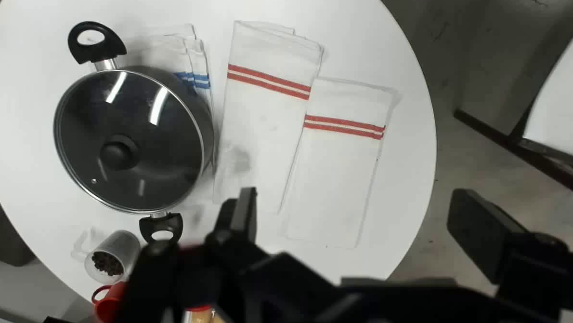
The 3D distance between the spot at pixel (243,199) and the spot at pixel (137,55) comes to 0.562m.
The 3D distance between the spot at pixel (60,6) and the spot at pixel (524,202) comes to 1.670m.
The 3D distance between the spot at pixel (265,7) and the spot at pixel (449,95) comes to 0.992m.
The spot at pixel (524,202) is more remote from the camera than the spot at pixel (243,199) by 1.319m.
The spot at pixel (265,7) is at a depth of 0.571m.
